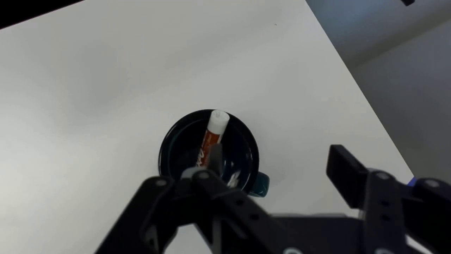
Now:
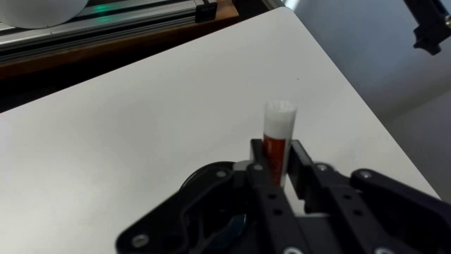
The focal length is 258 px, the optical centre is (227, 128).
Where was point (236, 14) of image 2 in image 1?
out of view
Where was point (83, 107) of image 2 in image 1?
[39, 50]
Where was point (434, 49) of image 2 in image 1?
[411, 1]
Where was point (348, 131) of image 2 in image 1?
[321, 82]
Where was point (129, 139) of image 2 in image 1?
[100, 89]
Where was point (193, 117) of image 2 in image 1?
[169, 65]
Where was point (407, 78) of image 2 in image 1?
[369, 30]
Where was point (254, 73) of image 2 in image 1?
[232, 18]
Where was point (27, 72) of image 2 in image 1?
out of view
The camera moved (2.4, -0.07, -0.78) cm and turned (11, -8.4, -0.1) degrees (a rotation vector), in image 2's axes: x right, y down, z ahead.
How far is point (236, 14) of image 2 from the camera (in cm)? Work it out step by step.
In image 1: out of view, so can't triangulate
Depth by eye ≈ 48.0 cm
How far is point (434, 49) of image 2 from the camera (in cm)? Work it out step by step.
In image 1: (411, 1)
Lens distortion: small
Corrected for the turn = (411, 1) rotated by (-11, 8.4, 0.1) degrees = (457, 47)
Disparity in x = 457 − 434 = 23 px
Pixels from centre = 457 − 227 = 230 px
Depth = (focal length × move right − pixels from centre × move ahead) ÷ disparity = (258 × 2.4 − 230 × (-0.78)) ÷ 23 = (619.2 − (-179.4)) ÷ 23 = 798.6 ÷ 23 = 34.7 cm
